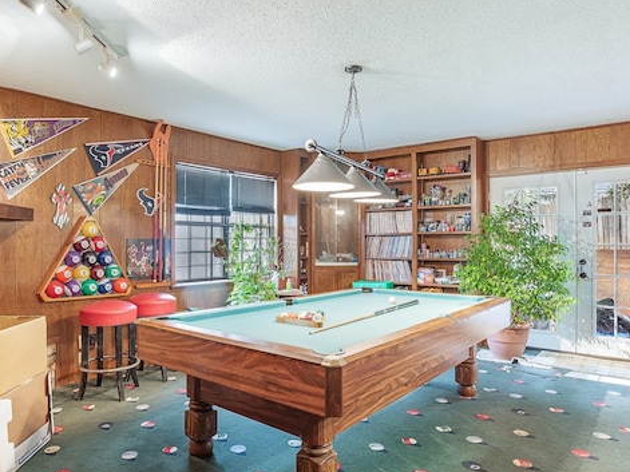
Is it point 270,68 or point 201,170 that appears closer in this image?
point 270,68

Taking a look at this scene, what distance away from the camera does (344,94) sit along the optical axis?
11.9 feet

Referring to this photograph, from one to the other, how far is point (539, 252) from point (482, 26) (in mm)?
2610

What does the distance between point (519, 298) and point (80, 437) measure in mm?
3945

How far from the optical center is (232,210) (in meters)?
5.16

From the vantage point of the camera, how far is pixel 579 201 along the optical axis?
4.87 metres

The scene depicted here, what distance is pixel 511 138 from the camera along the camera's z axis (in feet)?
17.0

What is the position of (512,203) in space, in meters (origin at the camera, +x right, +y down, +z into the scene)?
(2.17, -0.35, 4.98)

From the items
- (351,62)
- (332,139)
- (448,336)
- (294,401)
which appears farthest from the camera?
(332,139)

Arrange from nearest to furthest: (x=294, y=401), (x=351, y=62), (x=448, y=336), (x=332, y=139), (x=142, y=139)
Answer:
(x=294, y=401), (x=448, y=336), (x=351, y=62), (x=142, y=139), (x=332, y=139)

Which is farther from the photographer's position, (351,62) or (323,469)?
(351,62)

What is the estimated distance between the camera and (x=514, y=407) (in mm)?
3284

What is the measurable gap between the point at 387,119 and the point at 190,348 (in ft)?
10.4

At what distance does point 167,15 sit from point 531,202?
4.26 metres

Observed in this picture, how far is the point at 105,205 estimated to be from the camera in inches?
156

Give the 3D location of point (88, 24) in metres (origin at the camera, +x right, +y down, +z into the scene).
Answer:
(-1.25, -1.16, 2.37)

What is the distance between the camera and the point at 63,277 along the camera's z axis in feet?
11.8

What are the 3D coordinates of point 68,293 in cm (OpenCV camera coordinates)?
(-211, 49, 362)

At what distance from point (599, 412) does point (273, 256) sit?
132 inches

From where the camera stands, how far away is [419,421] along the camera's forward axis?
297 cm

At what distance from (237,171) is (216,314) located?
285 cm

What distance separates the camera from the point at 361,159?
19.9ft

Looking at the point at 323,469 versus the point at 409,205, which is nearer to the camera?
the point at 323,469
